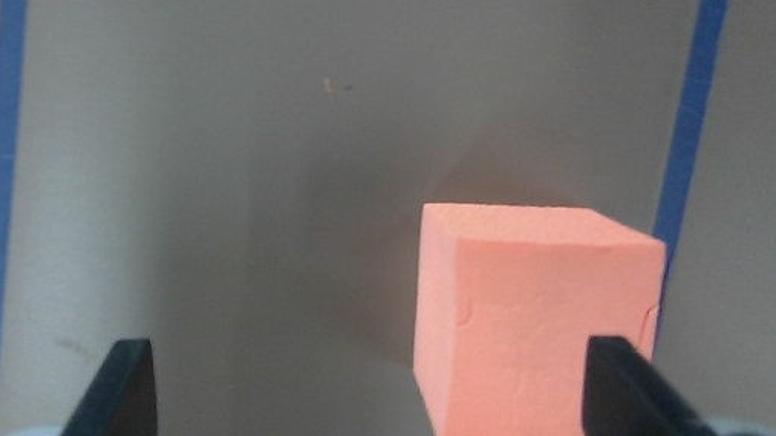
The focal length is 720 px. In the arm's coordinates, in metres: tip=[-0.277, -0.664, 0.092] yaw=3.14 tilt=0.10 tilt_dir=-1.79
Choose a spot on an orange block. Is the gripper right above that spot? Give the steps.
Orange block: at (519, 280)
Where the gripper would land: (347, 257)
Gap right in the image: about 0.045 m
Gap up in the image: about 0.006 m, after correcting for the viewing angle (in raw pixels, the point is below the landing spot)
Image right, in the arm's axes = (cos(yaw), sin(yaw)) = (cos(3.14), sin(3.14)) = (-1.000, 0.002)
Image up, in the arm's axes = (-sin(yaw), cos(yaw)) = (-0.002, -1.000)
Move = gap right * image right + gap up * image up = 0.045 * (-1.000, 0.002) + 0.006 * (-0.002, -1.000) = (-0.045, -0.006) m
Target = tip + move = (-0.277, -0.664) + (-0.045, -0.006) = (-0.322, -0.670) m
Length of the move = sqrt((-0.045)^2 + (-0.006)^2) = 0.045 m
Lined up (within 0.02 m)? 0.045 >= 0.02, so no
